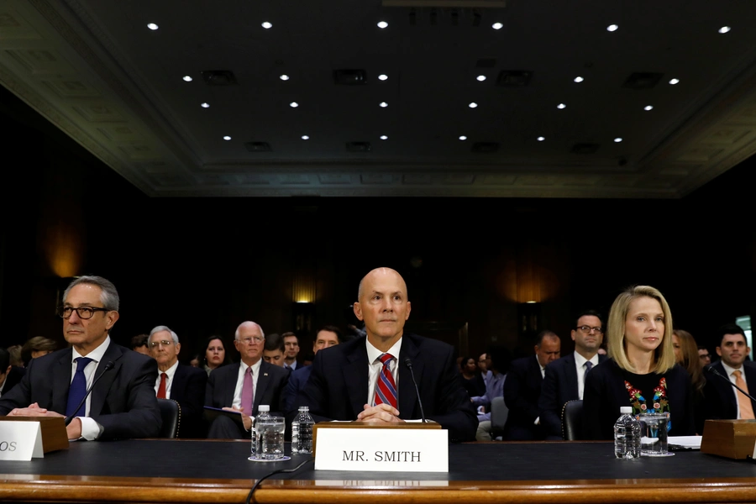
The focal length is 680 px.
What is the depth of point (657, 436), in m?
2.047
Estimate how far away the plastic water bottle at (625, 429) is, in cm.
200.2
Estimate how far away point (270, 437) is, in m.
1.911
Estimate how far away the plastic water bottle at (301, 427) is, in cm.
216.0
